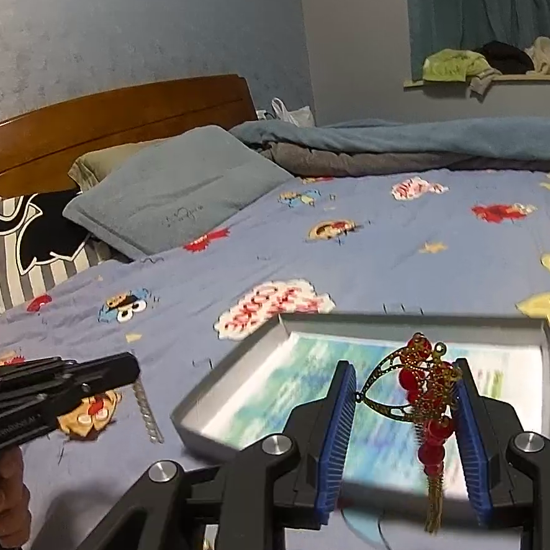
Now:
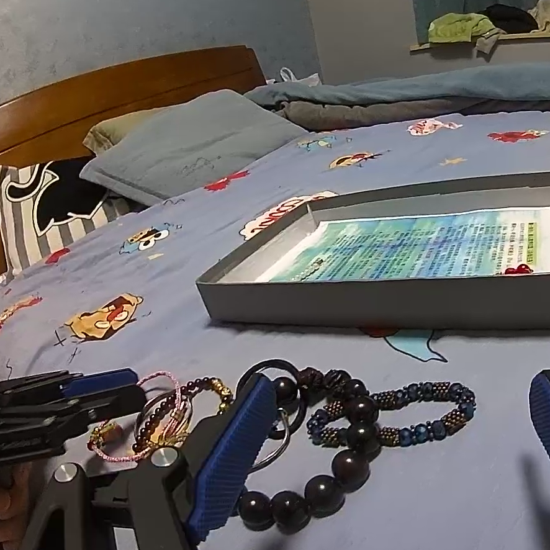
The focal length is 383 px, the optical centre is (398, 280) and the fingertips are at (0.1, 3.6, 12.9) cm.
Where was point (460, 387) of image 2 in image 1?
out of view
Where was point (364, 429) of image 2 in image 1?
out of view
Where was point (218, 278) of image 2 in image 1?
[189, 410]
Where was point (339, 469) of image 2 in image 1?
out of view
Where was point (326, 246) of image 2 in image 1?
[296, 370]
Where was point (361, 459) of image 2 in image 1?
out of view
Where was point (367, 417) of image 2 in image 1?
out of view
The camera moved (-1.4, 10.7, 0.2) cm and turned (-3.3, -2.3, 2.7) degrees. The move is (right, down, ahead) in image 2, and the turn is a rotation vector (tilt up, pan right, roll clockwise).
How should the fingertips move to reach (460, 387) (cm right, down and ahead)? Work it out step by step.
In image 1: out of view, so can't triangulate
Estimated depth ~ 16.7 cm
Right of the camera ~ 2.8 cm
Down from the camera ~ 4.8 cm
Offset = (right, down, depth) - fingertips = (2.8, 4.8, 16.7) - (0.1, 3.6, 12.9) = (2.7, 1.2, 3.8) cm
Between the fingers? no
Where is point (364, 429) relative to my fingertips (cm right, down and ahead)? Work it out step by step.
In image 1: out of view, so can't triangulate
Estimated depth ~ 14.6 cm
Right of the camera ~ -1.4 cm
Down from the camera ~ 6.0 cm
Offset = (right, down, depth) - fingertips = (-1.4, 6.0, 14.6) - (0.1, 3.6, 12.9) = (-1.5, 2.4, 1.7) cm
Between the fingers? no
